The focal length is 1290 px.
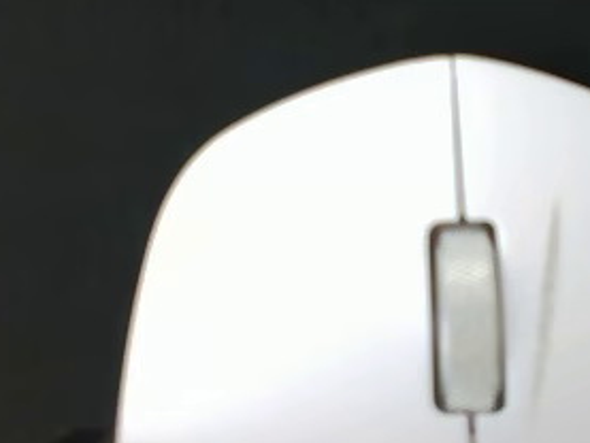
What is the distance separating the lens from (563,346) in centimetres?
10.3

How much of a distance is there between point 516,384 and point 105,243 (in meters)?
0.056

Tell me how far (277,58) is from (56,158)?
0.086ft

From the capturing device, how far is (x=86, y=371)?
14.5cm

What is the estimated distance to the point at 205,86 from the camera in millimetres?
138

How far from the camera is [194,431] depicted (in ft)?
0.346

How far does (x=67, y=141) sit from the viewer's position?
141 millimetres

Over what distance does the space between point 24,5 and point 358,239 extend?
0.053 m

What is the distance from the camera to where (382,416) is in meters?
0.102

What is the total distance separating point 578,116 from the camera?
0.112m

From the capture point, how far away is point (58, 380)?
0.145 metres

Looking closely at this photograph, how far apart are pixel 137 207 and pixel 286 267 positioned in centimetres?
3.7

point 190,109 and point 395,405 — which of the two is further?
point 190,109

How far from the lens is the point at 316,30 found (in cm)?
13.6

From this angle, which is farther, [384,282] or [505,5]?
[505,5]

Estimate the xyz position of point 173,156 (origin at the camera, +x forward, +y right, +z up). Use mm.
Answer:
(140, -13, 7)

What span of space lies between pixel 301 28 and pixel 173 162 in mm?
20

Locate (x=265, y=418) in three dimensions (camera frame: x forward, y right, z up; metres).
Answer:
(0.104, -0.002, -0.015)

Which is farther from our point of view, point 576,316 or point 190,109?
point 190,109

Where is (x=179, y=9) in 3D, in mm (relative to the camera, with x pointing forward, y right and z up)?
(137, -12, 22)
